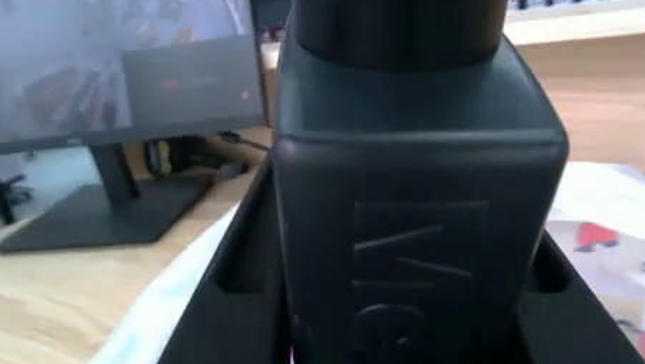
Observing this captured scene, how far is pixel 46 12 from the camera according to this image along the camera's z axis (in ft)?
1.744

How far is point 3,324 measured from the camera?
0.454m

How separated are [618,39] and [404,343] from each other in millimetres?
449

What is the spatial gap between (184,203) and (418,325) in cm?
54.7

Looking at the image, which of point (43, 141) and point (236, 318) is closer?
point (236, 318)

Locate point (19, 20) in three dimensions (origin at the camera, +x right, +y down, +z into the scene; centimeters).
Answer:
(-34.5, -18.4, 54.2)

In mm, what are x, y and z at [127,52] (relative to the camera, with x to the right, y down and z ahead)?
(-216, -144, 526)

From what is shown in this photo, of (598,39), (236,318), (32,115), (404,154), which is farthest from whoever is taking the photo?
(32,115)

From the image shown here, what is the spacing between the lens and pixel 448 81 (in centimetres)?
6.1

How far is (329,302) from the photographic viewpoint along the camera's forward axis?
69 millimetres

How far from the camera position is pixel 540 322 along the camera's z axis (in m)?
0.074

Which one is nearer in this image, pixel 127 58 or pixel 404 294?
pixel 404 294

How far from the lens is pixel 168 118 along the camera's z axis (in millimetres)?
535

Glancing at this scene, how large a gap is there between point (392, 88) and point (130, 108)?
0.541 m

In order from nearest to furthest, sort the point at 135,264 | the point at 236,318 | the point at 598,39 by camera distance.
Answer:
the point at 236,318, the point at 598,39, the point at 135,264

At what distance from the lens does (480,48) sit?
2.51 inches

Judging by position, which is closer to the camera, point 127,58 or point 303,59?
point 303,59

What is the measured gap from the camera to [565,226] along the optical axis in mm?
289

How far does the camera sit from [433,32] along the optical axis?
0.060m

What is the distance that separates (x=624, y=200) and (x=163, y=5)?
1.516ft

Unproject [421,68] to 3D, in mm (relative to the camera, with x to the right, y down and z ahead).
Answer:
(13, -15, 62)

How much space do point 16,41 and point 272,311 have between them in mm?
617

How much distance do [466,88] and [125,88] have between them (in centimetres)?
54.6
